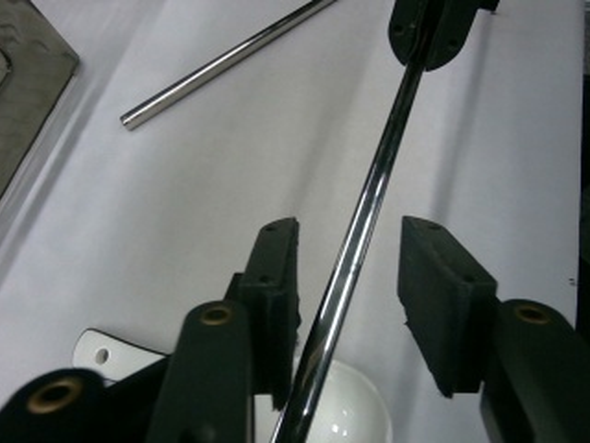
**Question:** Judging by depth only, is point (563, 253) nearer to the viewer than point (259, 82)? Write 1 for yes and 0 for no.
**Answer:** 1

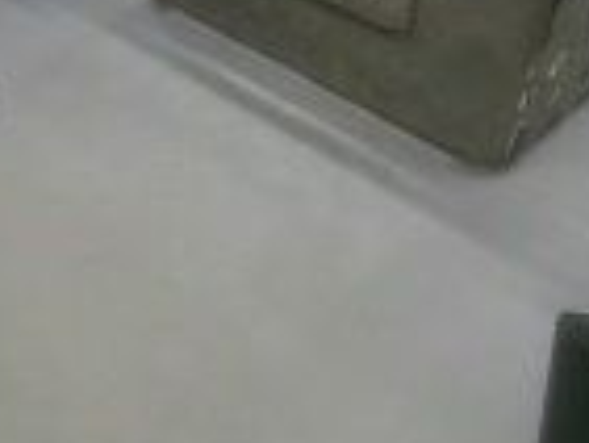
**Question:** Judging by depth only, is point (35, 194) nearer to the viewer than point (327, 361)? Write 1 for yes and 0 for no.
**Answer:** 0

